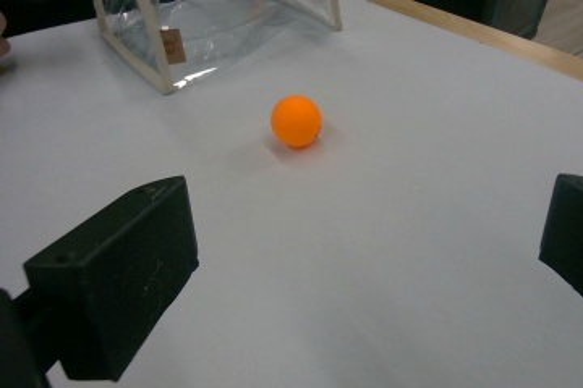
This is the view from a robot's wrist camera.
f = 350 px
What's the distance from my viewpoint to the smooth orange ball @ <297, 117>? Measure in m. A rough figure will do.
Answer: 0.26 metres
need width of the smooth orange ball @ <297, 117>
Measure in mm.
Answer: 38 millimetres
